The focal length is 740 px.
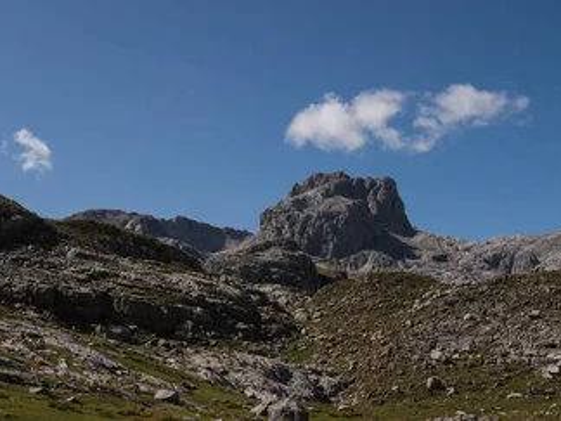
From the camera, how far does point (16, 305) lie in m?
60.5

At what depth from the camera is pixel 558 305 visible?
198 feet

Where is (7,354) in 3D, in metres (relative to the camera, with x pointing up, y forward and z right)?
(-8.17, 41.27, -15.48)

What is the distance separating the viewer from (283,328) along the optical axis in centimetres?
7219

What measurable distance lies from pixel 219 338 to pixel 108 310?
1015cm

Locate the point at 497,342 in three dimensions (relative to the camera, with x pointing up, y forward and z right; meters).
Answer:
(-10.00, 57.80, 16.45)

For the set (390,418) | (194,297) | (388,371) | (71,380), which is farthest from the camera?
(194,297)

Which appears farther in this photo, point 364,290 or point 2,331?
point 364,290

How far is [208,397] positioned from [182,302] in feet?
80.2

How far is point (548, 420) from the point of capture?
43.1 m

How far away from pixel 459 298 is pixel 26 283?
125 feet

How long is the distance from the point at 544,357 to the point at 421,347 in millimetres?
9351

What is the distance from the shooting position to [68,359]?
149 feet

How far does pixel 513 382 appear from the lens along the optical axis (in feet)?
168

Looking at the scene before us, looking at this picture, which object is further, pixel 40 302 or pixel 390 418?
pixel 40 302

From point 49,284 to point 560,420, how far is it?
42.1 metres

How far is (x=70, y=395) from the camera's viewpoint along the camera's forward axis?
36.5m

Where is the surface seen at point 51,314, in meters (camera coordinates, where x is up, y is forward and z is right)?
(-8.73, 61.27, -19.26)

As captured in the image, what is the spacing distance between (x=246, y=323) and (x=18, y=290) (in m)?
21.4

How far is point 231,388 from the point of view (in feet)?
170

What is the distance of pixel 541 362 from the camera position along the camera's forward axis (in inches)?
2092

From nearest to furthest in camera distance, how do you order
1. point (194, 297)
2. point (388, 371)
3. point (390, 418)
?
point (390, 418) < point (388, 371) < point (194, 297)

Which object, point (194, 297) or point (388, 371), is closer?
point (388, 371)
